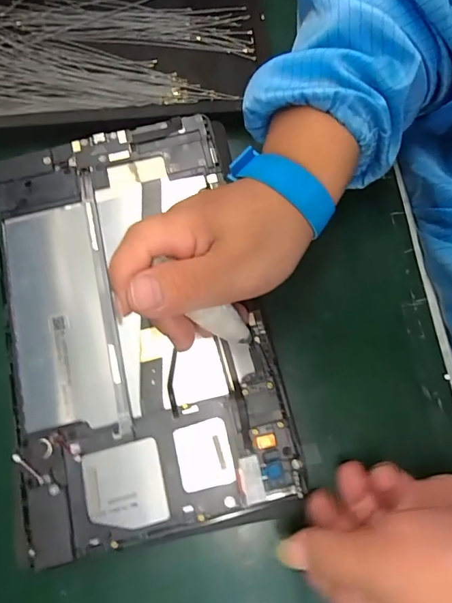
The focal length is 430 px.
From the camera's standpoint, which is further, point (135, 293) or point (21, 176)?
point (21, 176)

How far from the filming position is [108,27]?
12.11 inches

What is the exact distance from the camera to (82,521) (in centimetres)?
25.0

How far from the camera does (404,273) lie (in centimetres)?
29.0

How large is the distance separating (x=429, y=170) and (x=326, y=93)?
0.321ft

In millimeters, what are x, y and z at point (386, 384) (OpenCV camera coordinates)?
(101, 49, 280)

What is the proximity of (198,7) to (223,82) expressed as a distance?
0.226 ft

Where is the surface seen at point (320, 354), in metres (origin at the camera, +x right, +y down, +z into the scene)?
(0.061, 0.031, 0.285)

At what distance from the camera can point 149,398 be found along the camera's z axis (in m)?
0.259

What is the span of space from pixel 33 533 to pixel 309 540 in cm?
14.3

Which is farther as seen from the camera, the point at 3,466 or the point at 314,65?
the point at 3,466

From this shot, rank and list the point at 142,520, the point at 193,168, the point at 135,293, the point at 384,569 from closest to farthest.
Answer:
the point at 135,293 → the point at 384,569 → the point at 142,520 → the point at 193,168

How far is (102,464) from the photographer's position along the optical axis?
0.255 metres

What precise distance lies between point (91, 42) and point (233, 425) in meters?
0.292

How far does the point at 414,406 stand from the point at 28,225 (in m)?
0.267

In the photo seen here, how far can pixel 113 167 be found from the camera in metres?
0.277

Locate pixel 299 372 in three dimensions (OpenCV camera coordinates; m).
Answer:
(0.047, 0.042, 0.284)

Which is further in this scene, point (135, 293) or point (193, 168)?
point (193, 168)

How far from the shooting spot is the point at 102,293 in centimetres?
26.9

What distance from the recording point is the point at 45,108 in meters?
0.300

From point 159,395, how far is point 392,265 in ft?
0.564

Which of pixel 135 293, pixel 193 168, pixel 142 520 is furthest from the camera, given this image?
pixel 193 168

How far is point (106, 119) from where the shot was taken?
0.290m
